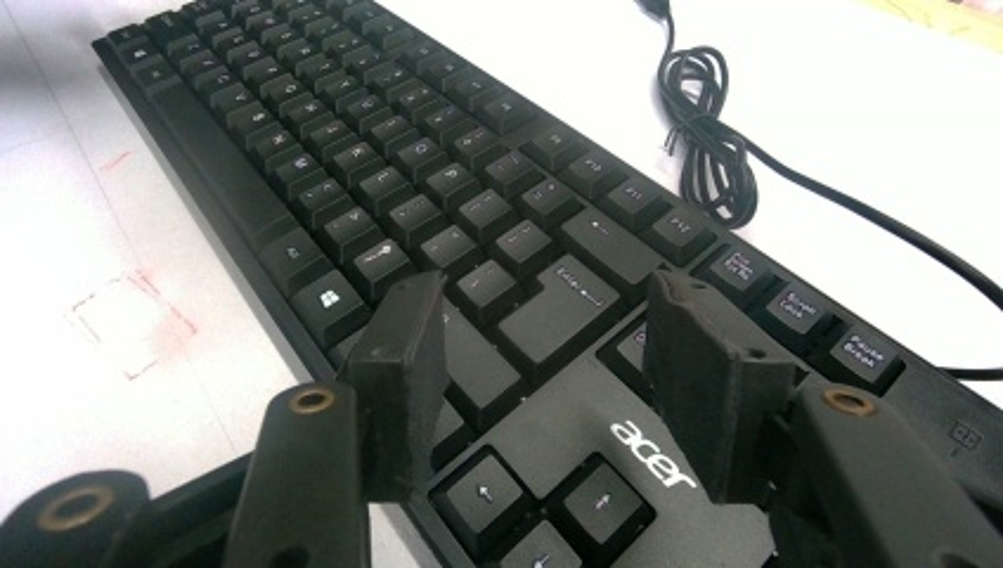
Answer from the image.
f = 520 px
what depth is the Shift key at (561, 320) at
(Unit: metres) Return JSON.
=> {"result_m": 0.142}
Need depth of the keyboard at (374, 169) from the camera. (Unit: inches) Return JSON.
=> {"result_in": 7.3}
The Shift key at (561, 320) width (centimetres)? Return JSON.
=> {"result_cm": 2.0}
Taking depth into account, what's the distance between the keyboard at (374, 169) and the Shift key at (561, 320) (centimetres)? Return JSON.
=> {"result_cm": 9.2}
